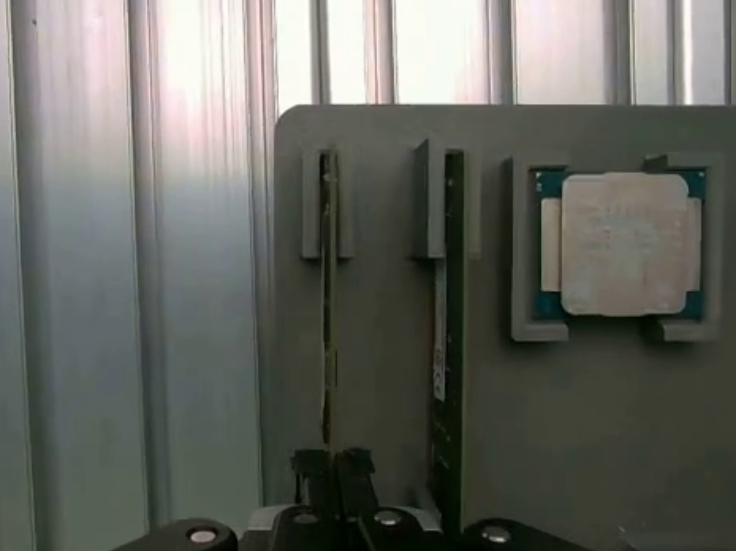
**Question:** Give me the depth of the square silver processor chip. (Unit: cm) Round it. Just the number.
**Answer:** 19

**Question:** How wide does the square silver processor chip measure (cm)? Round it. Just the number.
**Answer:** 4

**Question:** Calculate the distance from the square silver processor chip at x=627, y=243 to the ram at x=330, y=298. (Unit: cm) Round it. Just the number.
**Answer:** 9

